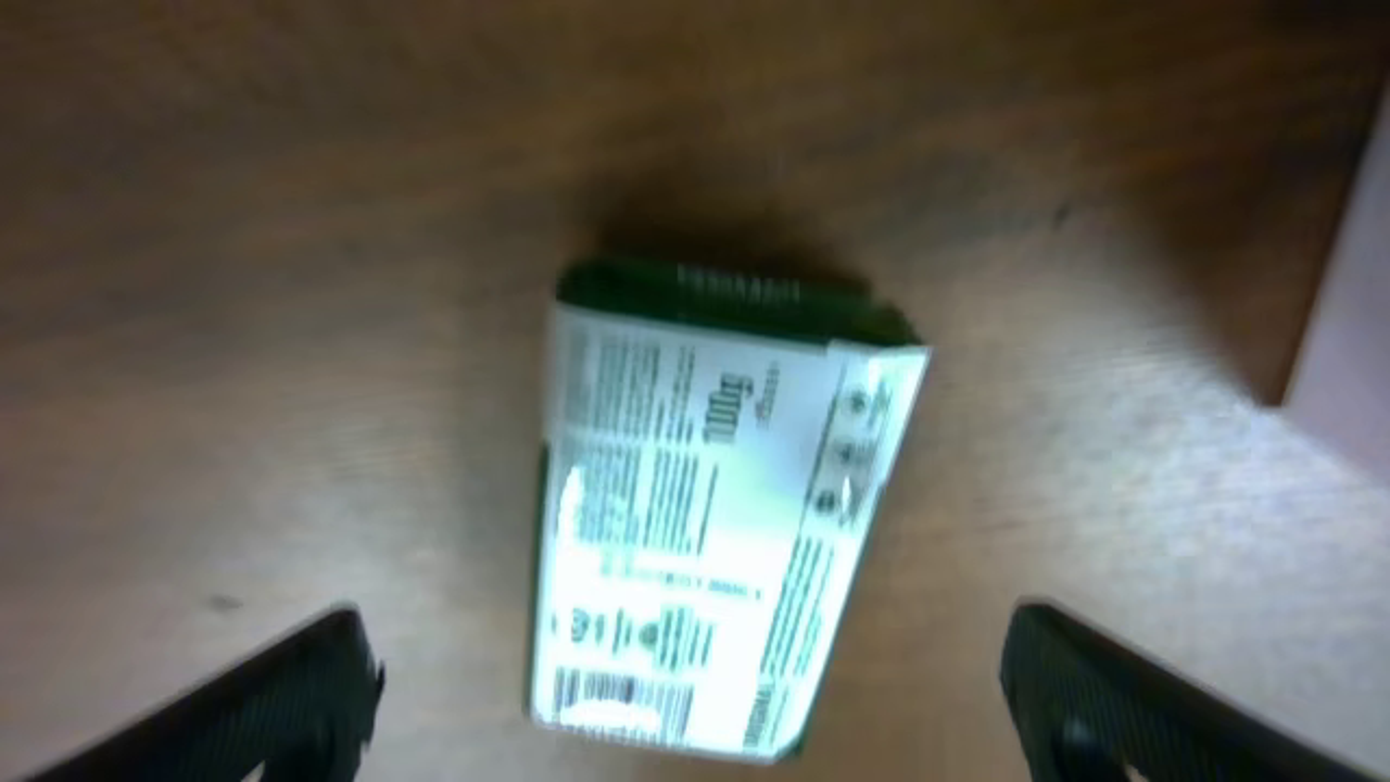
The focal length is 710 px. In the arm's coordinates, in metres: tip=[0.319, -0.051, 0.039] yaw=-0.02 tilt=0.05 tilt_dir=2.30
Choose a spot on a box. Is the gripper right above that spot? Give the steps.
Box: pixel (735, 379)
Where the gripper would land: (698, 545)
Gap right in the picture: about 0.004 m
Gap up in the picture: about 0.030 m
Picture right, in the arm's axes = (cos(yaw), sin(yaw)) = (cos(-0.02), sin(-0.02)) = (1.000, -0.020)
Picture up, in the arm's axes = (-sin(yaw), cos(yaw)) = (0.020, 1.000)
Move = gap right * picture right + gap up * picture up = 0.004 * (1.000, -0.020) + 0.030 * (0.020, 1.000) = (0.005, 0.030) m
Goal = tip + move = (0.319, -0.051) + (0.005, 0.030) = (0.324, -0.021) m
Length of the move = sqrt(0.005^2 + 0.030^2) = 0.030 m
Lined up (within 0.02 m)? 0.030 >= 0.02, so no
